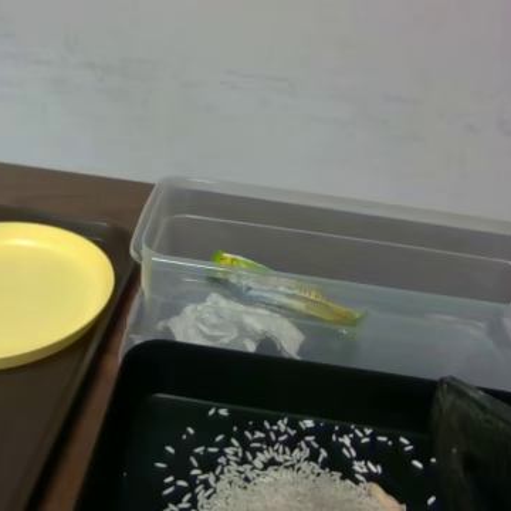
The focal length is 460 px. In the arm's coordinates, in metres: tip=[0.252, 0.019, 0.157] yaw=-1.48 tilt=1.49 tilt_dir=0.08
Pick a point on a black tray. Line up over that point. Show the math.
Black tray: at (183, 378)
Spot straight below the gripper: below the picture
Error right in the picture ≈ 0.006 m
Error up in the picture ≈ 0.160 m
Picture right, in the arm's axes = (cos(yaw), sin(yaw)) = (cos(-1.48), sin(-1.48)) = (0.091, -0.996)
Picture up, in the arm's axes = (-sin(yaw), cos(yaw)) = (0.996, 0.091)
Move = error right * picture right + error up * picture up = 0.006 * (0.091, -0.996) + 0.160 * (0.996, 0.091) = (0.160, 0.009) m
Goal = tip + move = (0.252, 0.019) + (0.160, 0.009) = (0.412, 0.028) m
Length of the move = sqrt(0.160^2 + 0.009^2) = 0.160 m
Lined up before moving (within 0.02 m)? 0.160 >= 0.02, so no
